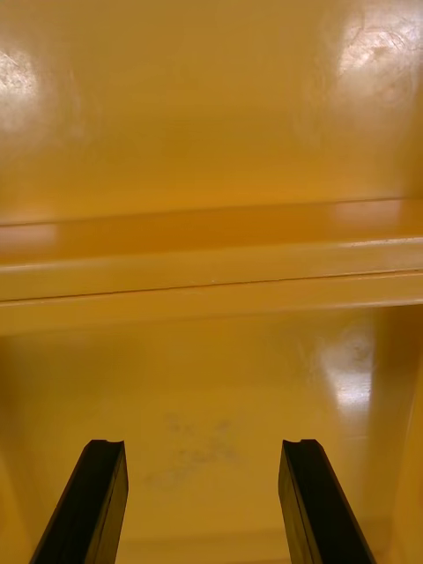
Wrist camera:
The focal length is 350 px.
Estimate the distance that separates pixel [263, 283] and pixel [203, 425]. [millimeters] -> around 147 millimeters
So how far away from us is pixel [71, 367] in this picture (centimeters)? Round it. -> around 23 centimeters
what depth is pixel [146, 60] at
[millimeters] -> around 166 millimeters
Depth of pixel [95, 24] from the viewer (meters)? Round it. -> around 0.16 meters
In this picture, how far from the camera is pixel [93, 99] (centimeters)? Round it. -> around 17 centimeters
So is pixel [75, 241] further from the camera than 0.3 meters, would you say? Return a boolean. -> false
